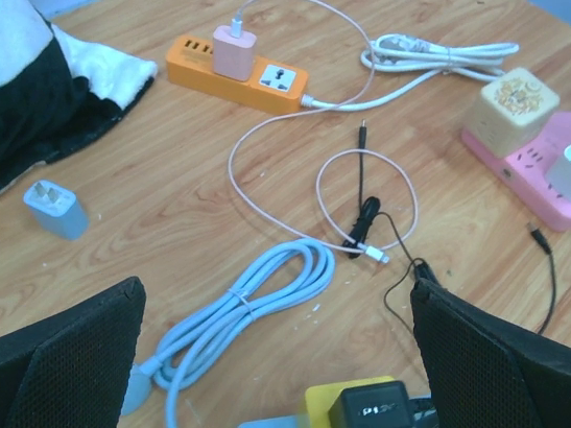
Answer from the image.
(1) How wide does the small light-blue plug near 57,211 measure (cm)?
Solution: 6.0cm
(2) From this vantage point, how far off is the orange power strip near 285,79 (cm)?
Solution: 49.4cm
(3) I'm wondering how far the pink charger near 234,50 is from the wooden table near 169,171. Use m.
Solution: 0.139m
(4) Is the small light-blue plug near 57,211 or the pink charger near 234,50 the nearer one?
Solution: the small light-blue plug
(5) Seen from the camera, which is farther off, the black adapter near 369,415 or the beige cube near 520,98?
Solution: the beige cube
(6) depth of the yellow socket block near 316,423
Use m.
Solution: 0.266m
